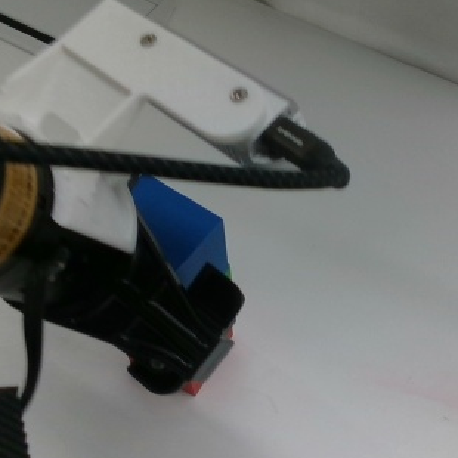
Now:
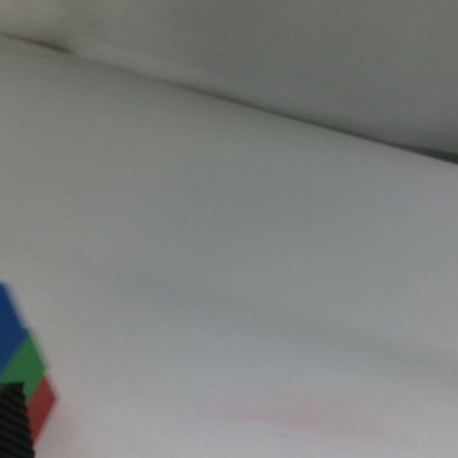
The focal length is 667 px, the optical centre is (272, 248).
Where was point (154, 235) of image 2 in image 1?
[336, 197]
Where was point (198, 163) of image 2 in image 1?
[388, 131]
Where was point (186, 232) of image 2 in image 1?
[368, 199]
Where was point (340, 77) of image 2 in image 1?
out of view
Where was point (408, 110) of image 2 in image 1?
out of view
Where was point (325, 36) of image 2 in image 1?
out of view
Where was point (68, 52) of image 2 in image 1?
[274, 6]
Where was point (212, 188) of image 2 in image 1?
[398, 158]
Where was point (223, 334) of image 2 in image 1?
[394, 305]
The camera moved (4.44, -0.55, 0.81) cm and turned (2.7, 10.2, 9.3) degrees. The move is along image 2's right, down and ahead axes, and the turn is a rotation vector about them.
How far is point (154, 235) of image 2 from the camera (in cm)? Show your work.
In image 1: (336, 197)
Lens distortion: small
Corrected for the turn = (336, 197) rotated by (-2.7, -10.2, -9.3) degrees = (211, 228)
Disparity in x = 211 − 154 = 57 px
Pixels from centre = 211 − 272 = -61 px
Depth = (focal length × move right − pixels from centre × move ahead) / disparity = (667 × 4.44 − (-61) × 0.81) / 57 = (2961.48 − (-49.41)) / 57 = 3010.89 / 57 = 52.8 cm
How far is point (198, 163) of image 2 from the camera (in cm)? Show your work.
In image 1: (388, 131)
Lens distortion: small
Corrected for the turn = (388, 131) rotated by (-2.7, -10.2, -9.3) degrees = (251, 157)
Disparity in x = 251 − 198 = 53 px
Pixels from centre = 251 − 272 = -21 px
Depth = (focal length × move right − pixels from centre × move ahead) / disparity = (667 × 4.44 − (-21) × 0.81) / 53 = (2961.48 − (-17.01)) / 53 = 2978.49 / 53 = 56.2 cm
